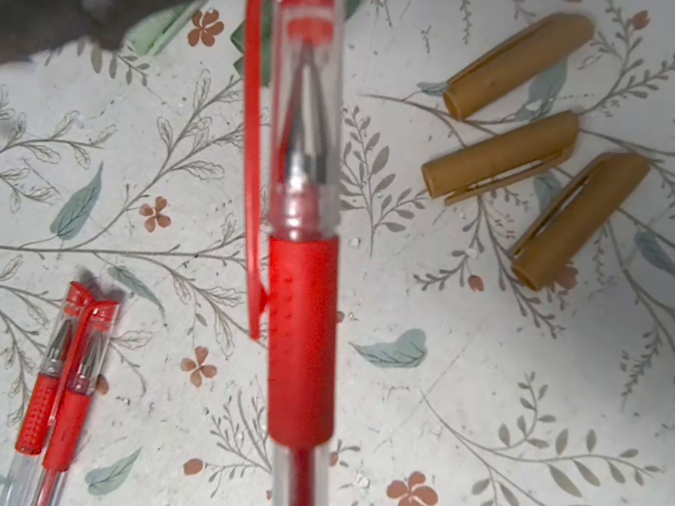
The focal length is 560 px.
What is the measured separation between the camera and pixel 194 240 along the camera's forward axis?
230 mm

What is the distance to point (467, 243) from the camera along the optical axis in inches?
8.64

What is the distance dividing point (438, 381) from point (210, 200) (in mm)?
113

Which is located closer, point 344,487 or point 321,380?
point 321,380

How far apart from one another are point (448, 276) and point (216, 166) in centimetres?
10.3

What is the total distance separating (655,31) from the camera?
0.223 meters

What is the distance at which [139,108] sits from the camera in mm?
241

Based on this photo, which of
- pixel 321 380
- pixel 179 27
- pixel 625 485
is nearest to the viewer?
pixel 321 380

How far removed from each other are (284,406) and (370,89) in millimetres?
178

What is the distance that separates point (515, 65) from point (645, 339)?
104 mm

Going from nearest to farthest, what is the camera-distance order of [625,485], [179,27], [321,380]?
[321,380] → [625,485] → [179,27]

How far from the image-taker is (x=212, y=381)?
0.222m

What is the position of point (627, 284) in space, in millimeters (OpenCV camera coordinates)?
(105, 11, 212)

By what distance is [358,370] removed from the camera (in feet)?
0.712

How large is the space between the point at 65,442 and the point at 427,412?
140 mm

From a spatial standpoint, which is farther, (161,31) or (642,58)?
(161,31)

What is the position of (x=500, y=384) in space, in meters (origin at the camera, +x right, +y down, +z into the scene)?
(0.059, 0.045, 0.211)

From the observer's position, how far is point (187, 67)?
0.241 m

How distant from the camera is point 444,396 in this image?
8.36 inches

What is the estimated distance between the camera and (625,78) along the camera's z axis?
0.222 meters

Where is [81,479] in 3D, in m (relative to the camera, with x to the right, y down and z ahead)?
(-0.103, 0.085, 0.222)

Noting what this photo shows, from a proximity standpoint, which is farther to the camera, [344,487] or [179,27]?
[179,27]
